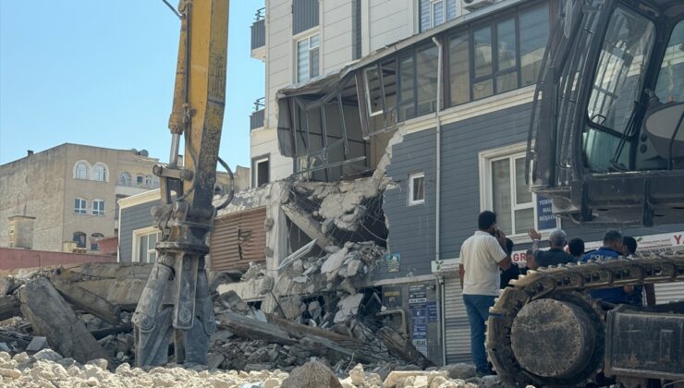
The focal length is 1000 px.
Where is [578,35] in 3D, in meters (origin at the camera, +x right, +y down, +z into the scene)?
(1.77, -1.19, 7.52)

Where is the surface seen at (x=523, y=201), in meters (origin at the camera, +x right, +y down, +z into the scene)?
(3.76, 0.16, 20.80)

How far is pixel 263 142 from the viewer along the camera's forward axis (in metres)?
31.5

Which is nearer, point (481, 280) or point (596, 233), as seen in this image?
point (481, 280)

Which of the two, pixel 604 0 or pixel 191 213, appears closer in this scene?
pixel 604 0

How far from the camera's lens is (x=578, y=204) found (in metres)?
7.51

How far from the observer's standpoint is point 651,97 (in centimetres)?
778

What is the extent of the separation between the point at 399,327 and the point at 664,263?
16.3 m

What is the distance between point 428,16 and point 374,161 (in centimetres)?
418

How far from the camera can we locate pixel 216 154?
47.5 ft

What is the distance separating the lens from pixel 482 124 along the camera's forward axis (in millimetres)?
21688

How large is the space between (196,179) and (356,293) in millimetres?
10486

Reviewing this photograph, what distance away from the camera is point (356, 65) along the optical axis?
24.8 metres

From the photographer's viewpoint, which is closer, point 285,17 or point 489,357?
point 489,357

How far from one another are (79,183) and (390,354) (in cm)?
5253

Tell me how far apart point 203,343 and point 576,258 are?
581 cm

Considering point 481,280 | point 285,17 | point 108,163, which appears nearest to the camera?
point 481,280

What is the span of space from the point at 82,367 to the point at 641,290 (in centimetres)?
642

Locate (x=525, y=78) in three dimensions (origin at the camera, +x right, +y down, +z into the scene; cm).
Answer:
(381, -241, 2088)

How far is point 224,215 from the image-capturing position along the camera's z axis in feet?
96.4

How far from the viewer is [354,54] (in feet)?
94.9

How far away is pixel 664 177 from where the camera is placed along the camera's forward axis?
7.27 meters

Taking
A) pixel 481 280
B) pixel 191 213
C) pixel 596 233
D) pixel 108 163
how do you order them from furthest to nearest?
pixel 108 163
pixel 596 233
pixel 191 213
pixel 481 280
